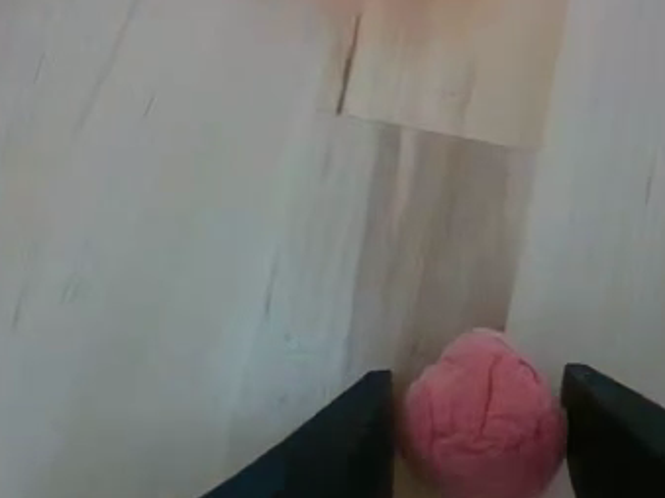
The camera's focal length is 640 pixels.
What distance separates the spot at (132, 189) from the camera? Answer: The spot at (132, 189) sits 126 millimetres from the camera.
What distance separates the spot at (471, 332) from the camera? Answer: The spot at (471, 332) sits 102 millimetres from the camera.
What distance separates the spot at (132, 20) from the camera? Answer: The spot at (132, 20) sits 134 millimetres from the camera.
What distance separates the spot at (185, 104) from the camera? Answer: The spot at (185, 104) sits 129 millimetres from the camera.
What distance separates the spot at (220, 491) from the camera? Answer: The spot at (220, 491) sits 66 millimetres from the camera.
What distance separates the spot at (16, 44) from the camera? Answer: The spot at (16, 44) sits 136 millimetres from the camera.
